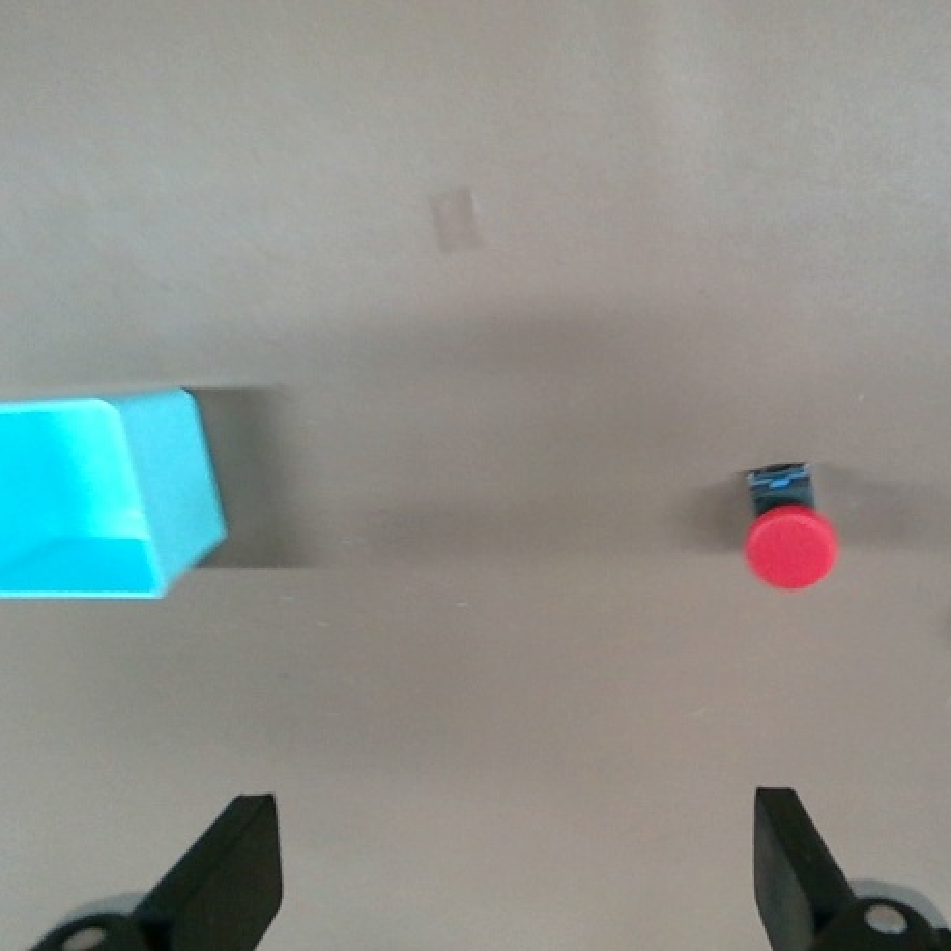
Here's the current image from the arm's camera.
Tell me the width of the red button in the real world. In centimetres, please. Answer: 3.7 cm
What is the distance between the camera and the red button (centimetres)? Answer: 34.5 cm
